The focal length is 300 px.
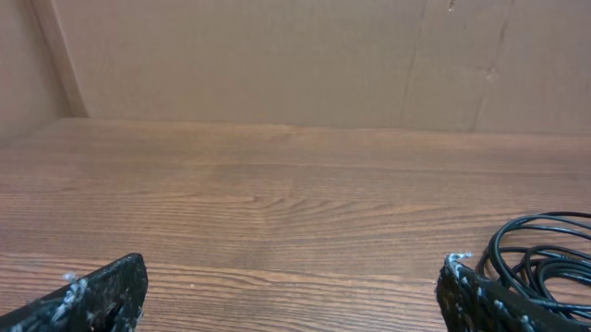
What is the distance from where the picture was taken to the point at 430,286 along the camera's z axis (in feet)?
0.939

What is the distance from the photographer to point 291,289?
284 millimetres

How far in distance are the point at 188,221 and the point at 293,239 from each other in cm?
13.0

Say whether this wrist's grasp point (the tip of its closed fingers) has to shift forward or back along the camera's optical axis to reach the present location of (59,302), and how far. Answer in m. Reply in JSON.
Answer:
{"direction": "back", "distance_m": 0.033}

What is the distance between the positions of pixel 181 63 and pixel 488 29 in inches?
22.18

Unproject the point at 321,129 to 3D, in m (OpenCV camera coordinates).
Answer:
(0.050, -0.074, 0.599)

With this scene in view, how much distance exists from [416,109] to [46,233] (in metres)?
0.612

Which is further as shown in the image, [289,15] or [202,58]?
[202,58]

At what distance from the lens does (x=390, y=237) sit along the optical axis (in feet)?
1.122

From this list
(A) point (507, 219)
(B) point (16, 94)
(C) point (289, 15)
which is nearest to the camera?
(A) point (507, 219)

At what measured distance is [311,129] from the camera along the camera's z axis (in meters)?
0.599

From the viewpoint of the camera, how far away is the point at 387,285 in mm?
287

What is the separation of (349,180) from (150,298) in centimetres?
29.0

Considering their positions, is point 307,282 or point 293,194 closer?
point 307,282

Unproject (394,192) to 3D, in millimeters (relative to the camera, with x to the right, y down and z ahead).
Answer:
(136, 36, 416)

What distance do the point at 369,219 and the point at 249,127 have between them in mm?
334

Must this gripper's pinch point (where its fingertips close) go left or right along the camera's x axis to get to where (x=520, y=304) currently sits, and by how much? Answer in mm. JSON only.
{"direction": "right", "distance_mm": 50}

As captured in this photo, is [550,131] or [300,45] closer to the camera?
[300,45]

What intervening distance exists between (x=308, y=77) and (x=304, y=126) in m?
0.097

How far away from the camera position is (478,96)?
1.873ft

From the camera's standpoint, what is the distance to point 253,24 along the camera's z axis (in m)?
0.538

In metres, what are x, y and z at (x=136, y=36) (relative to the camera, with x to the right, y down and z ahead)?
(-0.307, -0.249, 0.568)

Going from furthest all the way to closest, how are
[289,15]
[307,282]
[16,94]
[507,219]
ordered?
1. [16,94]
2. [289,15]
3. [507,219]
4. [307,282]

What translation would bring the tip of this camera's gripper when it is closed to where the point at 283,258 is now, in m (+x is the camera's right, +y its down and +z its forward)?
(-0.013, 0.063, 0.219)

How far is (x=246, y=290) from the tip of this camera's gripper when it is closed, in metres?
0.209

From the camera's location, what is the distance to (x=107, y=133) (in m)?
0.584

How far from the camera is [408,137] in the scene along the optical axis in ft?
1.861
